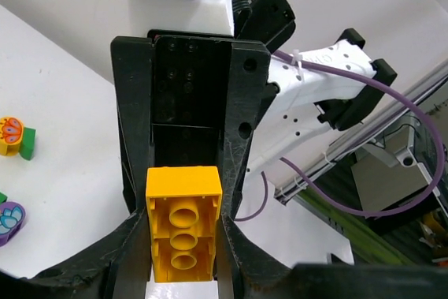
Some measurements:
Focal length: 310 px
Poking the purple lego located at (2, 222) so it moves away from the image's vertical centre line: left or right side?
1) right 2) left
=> 1) right
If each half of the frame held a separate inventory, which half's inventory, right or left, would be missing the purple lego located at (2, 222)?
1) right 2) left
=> 1) right
